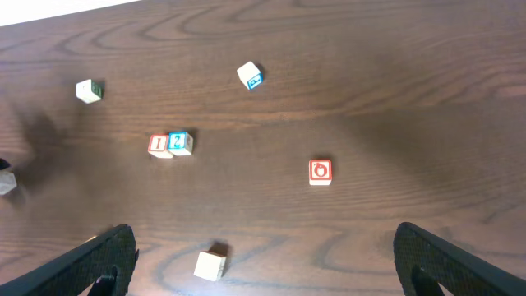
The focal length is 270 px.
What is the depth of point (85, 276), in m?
0.074
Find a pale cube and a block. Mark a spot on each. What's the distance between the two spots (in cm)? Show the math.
Pale cube: at (210, 261), depth ≈ 35.6 cm
Block: at (249, 73), depth ≈ 45.1 cm
Offset in the image plane ≈ 28.2 cm
Depth offset = 45.1 − 35.6 = 9.5 cm
Total distance = √(offset in the image plane² + depth offset²) = √(28.2² + 9.5²) = 29.8 cm
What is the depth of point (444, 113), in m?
0.404
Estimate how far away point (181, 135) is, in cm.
42.7
